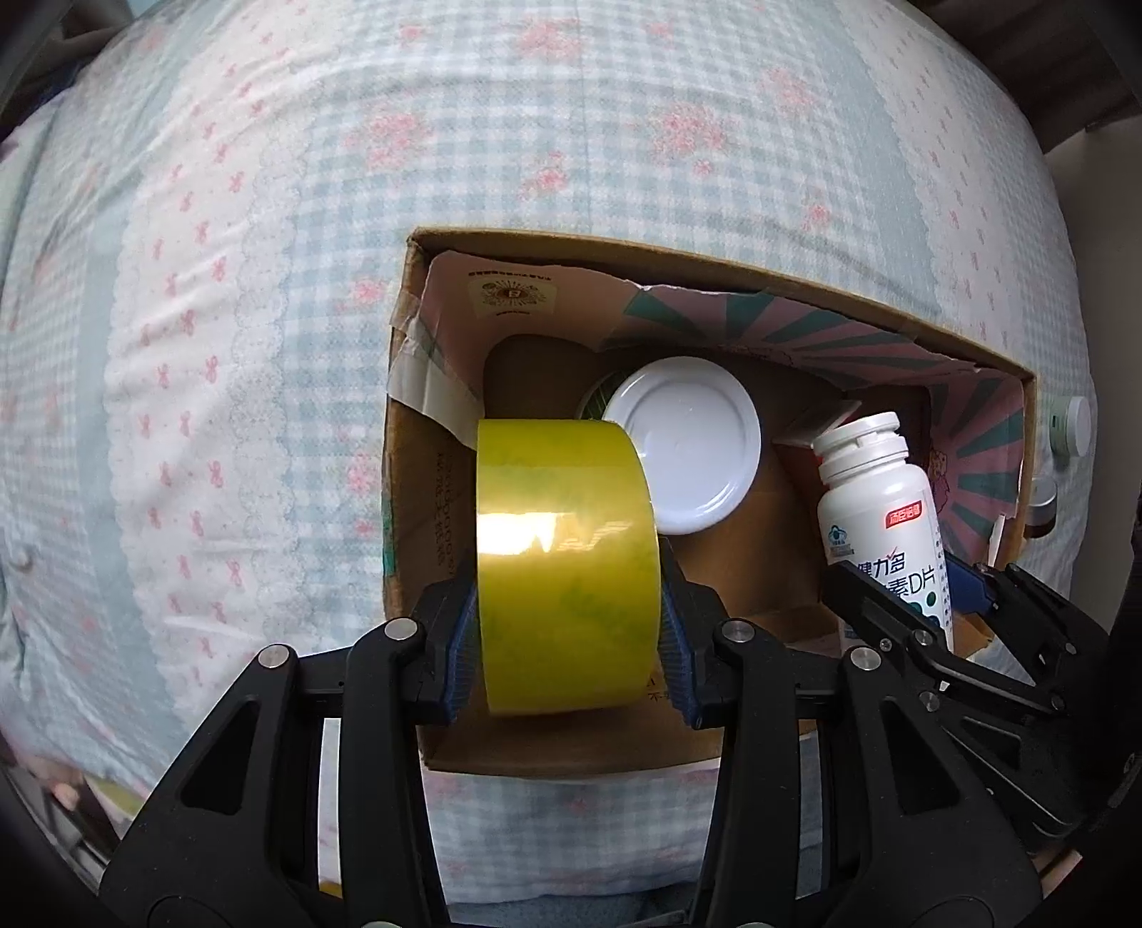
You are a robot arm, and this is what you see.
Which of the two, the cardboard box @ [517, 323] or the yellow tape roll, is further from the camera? cardboard box
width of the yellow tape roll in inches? 1.5
